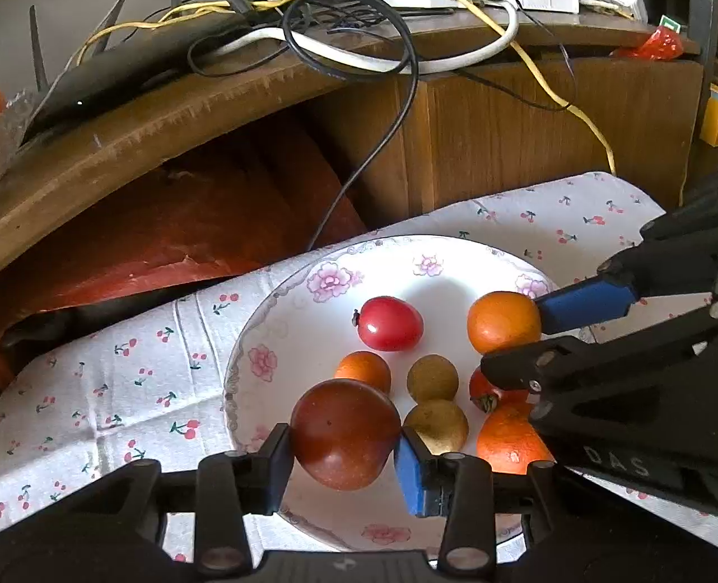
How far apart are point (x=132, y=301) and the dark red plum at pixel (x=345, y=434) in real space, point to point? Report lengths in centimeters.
22.4
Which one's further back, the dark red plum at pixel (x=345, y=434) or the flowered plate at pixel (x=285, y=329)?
flowered plate
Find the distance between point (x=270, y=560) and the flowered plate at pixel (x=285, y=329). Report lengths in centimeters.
17.7
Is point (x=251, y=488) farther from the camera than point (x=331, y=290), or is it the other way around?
point (x=331, y=290)
